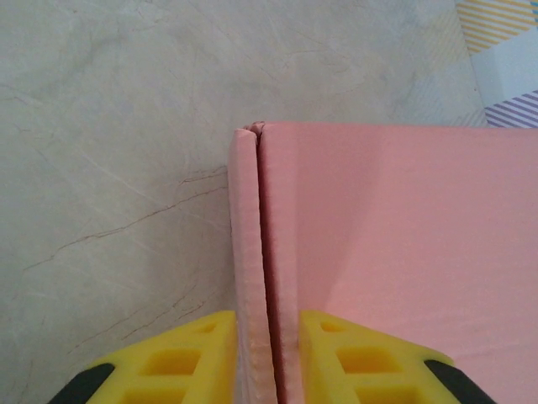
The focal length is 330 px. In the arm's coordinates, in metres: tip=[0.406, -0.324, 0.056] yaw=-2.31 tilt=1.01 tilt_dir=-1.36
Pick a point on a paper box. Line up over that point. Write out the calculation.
Paper box: pixel (395, 252)
Spot straight below the gripper: (267, 328)
Offset right in the picture ≈ 0.051 m
Offset up in the picture ≈ 0.025 m
Picture right, in the arm's axes = (cos(yaw), sin(yaw)) = (cos(-2.31), sin(-2.31)) = (-0.674, -0.739)
Picture up, in the arm's axes = (-sin(yaw), cos(yaw)) = (0.739, -0.674)
Move = offset right · picture right + offset up · picture up = 0.051 · (-0.674, -0.739) + 0.025 · (0.739, -0.674) = (-0.016, -0.055) m
Target = tip + move = (0.406, -0.324) + (-0.016, -0.055) = (0.390, -0.379) m
Distance to move = √((-0.016)² + (-0.055)²) = 0.057 m
Lined up to begin with (within 0.02 m)? 0.057 ≥ 0.02, so no
